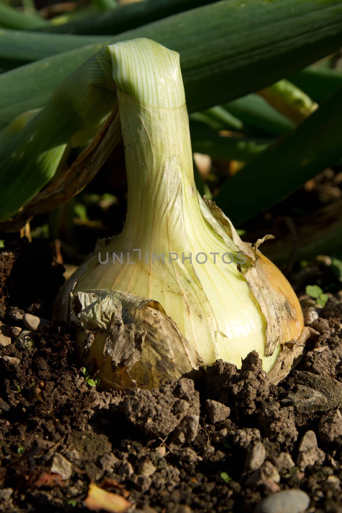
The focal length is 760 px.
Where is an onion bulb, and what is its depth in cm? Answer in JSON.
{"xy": [172, 254], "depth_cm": 28.1}
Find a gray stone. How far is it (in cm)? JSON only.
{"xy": [306, 400], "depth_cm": 27.2}
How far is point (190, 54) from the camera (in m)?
0.335
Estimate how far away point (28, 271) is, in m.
0.319
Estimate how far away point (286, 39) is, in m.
0.339
